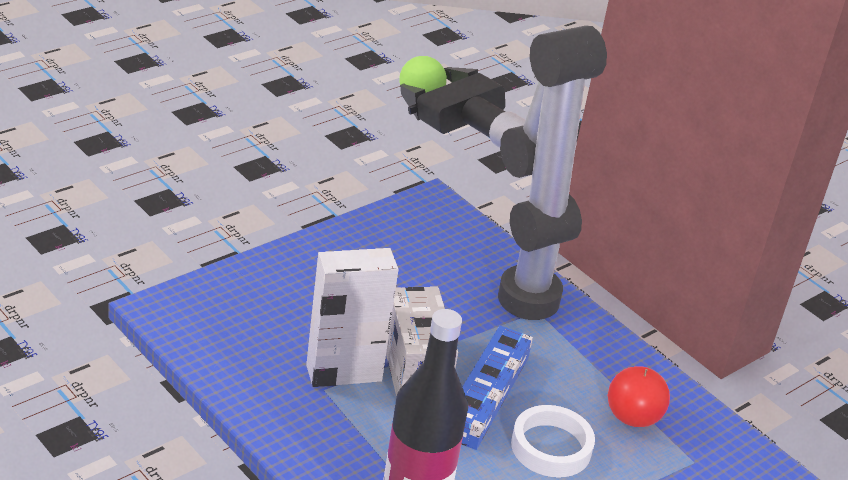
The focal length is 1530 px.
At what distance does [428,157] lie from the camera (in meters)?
3.834

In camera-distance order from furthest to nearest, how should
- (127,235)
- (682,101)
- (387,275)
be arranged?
(127,235) > (682,101) > (387,275)

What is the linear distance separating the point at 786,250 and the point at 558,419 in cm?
143.1

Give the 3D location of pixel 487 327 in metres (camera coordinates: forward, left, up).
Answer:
(2.003, -0.083, -0.114)

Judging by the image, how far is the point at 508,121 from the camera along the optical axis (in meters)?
1.988

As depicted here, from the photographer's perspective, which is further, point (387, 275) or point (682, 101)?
point (682, 101)

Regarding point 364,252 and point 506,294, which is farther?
point 506,294

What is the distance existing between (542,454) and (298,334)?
0.359 metres

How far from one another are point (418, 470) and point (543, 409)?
28.9 centimetres

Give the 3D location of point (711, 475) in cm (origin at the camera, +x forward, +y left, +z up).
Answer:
(183.7, -34.4, -28.2)

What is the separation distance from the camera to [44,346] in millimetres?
3114

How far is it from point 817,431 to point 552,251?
4.739ft

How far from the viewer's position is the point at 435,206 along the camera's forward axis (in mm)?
2203

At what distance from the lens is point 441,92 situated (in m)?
2.082

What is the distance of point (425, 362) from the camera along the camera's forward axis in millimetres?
1562

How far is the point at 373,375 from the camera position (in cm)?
188.2

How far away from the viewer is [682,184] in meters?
3.197

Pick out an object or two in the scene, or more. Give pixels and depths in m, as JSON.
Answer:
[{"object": "bottle", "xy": [430, 410], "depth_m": 1.568}]
